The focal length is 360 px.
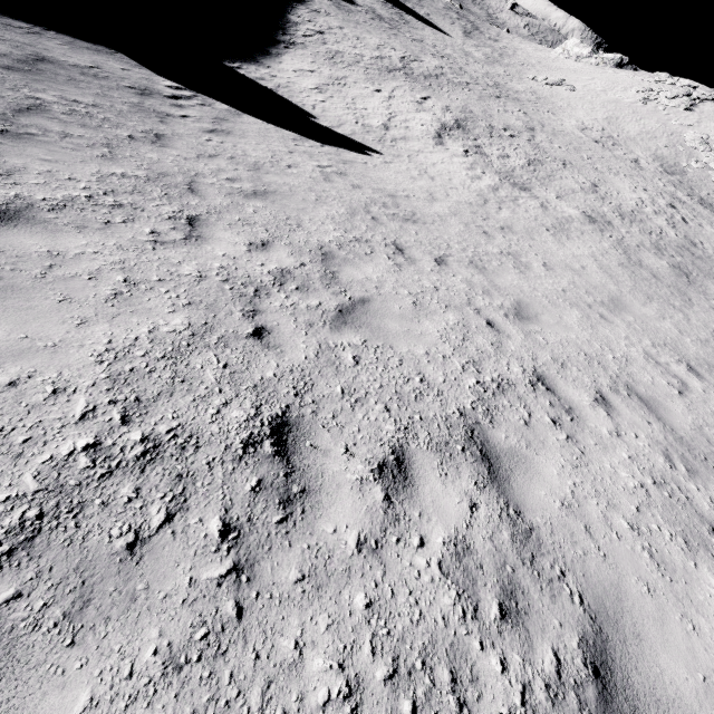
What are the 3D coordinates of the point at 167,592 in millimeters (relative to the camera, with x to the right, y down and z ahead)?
(-1044, 1303, 1972)

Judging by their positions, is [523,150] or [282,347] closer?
[282,347]

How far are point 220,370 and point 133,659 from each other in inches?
82.7

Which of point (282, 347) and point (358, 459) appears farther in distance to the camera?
point (282, 347)

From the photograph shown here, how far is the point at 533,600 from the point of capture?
273cm

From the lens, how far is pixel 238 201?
6883 mm

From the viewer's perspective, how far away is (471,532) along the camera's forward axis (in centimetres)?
300

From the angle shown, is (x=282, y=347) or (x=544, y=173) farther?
(x=544, y=173)

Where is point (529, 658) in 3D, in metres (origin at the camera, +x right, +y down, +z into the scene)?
(1.17, 2.04, 2.41)

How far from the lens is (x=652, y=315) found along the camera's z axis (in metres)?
9.64

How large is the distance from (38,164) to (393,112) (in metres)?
19.2

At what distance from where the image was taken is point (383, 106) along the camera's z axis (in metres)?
19.8

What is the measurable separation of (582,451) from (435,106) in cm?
2476

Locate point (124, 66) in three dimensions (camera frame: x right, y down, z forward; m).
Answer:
(-7.35, -9.18, 11.28)

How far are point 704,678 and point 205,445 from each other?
418 centimetres

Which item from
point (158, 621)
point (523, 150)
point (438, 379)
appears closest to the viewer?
point (158, 621)

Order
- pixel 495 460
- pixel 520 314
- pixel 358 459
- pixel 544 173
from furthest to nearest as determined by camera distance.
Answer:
pixel 544 173 → pixel 520 314 → pixel 495 460 → pixel 358 459

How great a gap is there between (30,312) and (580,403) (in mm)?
6507

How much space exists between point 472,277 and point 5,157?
7954 millimetres

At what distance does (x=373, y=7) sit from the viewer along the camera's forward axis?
40.9 meters

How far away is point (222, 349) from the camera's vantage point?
3.57 m

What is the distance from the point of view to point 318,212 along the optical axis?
25.7 feet

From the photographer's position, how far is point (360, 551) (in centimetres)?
255
